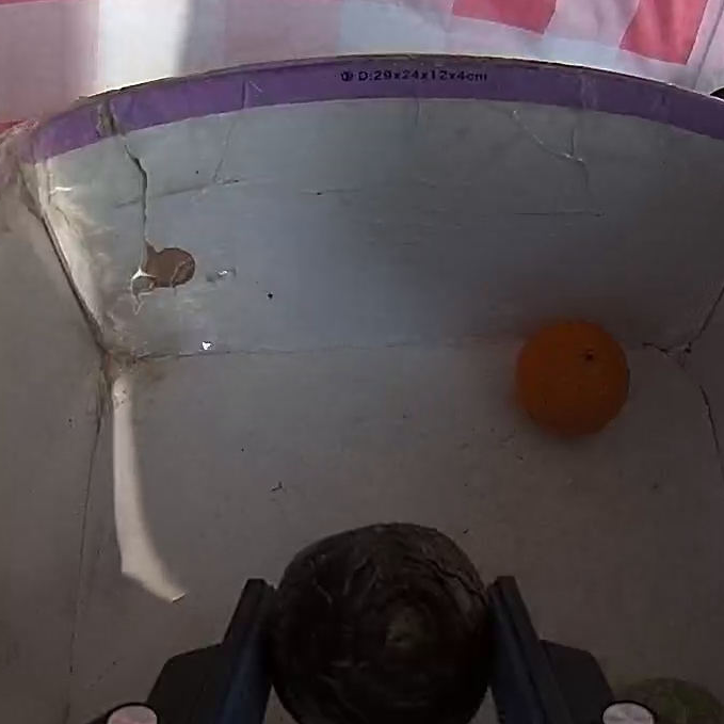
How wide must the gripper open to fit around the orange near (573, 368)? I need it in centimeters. Looks like 4.0 cm.
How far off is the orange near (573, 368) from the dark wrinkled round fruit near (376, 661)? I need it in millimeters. Around 144 mm, point to point.
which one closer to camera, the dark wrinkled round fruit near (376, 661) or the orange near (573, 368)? Should be the dark wrinkled round fruit.
